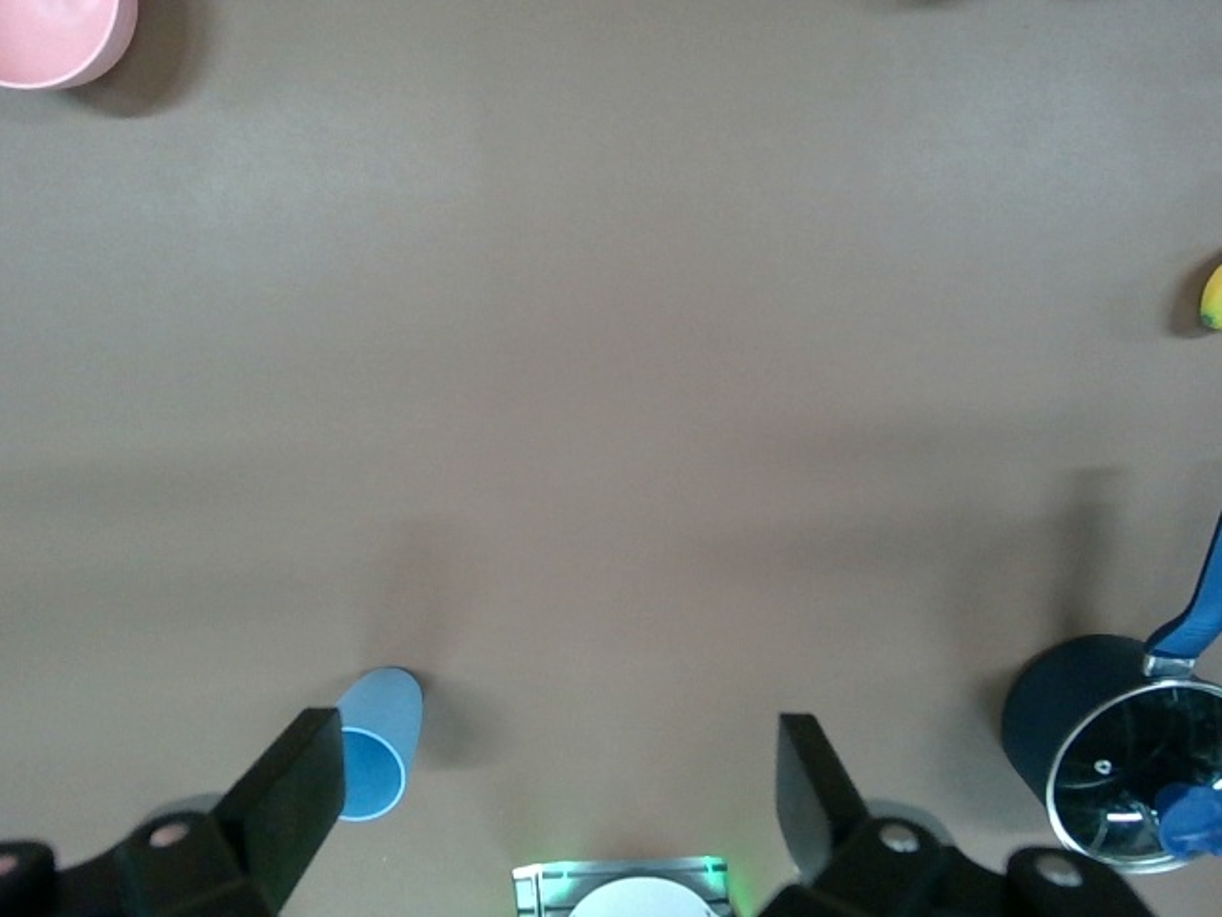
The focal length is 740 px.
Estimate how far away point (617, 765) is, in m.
0.648
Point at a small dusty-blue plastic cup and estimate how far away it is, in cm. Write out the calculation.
Location: (384, 705)
Endpoints: (378, 669), (383, 814)
Size in pixels = √((383 - 378)² + (814 - 669)²) = 145 px
Actual size ≈ 11.7 cm
Depth = focal length × actual size / size in pixels = 740 × 11.7 / 145 = 59.7 cm
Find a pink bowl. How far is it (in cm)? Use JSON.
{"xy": [58, 42], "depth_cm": 48.5}
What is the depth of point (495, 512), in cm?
58.7
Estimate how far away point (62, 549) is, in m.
0.589
